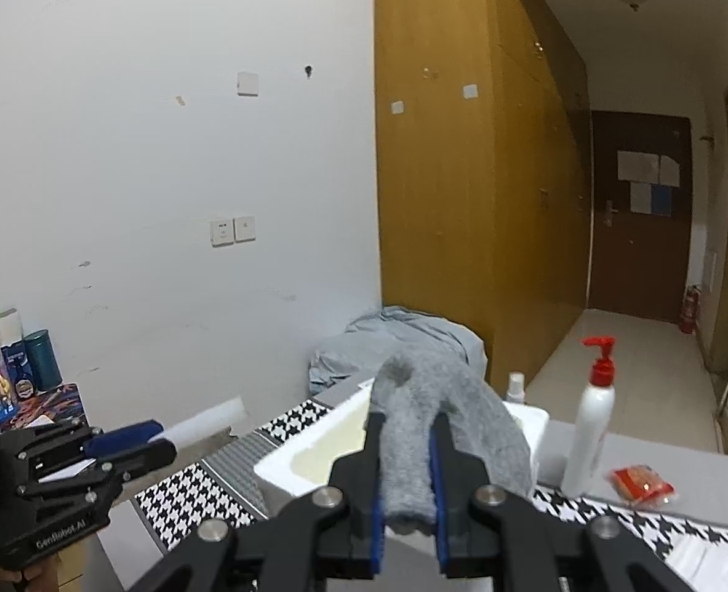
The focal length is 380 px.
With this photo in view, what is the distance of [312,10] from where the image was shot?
4.091ft

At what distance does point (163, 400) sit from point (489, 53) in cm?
171.6

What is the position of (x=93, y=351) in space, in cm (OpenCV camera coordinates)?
(-80.4, 14.1, 89.4)

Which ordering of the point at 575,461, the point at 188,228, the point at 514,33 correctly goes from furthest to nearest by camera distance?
the point at 514,33 → the point at 188,228 → the point at 575,461

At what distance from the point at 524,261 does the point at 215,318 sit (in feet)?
4.544

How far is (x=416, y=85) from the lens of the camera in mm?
1453

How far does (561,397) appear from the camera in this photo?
1892 millimetres

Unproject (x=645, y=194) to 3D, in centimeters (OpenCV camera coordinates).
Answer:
(260.8, -103.4, 274.9)

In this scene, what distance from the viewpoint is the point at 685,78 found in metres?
2.112

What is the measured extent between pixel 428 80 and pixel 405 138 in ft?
0.934

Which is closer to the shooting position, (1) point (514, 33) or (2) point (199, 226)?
(2) point (199, 226)

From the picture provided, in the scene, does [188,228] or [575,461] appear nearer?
[575,461]

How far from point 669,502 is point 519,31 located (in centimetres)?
196.8

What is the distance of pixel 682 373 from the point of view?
1.886 meters

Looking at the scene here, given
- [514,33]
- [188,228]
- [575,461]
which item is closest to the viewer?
[575,461]

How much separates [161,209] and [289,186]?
503mm

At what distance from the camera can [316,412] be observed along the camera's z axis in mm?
614

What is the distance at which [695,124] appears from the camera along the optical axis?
7.176ft

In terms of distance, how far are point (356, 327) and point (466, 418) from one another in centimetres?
158.3

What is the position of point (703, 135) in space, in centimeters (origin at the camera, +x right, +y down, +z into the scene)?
(302.7, -160.8, 216.6)

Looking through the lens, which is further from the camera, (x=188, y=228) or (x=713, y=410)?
(x=713, y=410)

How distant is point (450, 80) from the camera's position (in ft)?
4.424

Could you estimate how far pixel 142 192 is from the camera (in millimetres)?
960
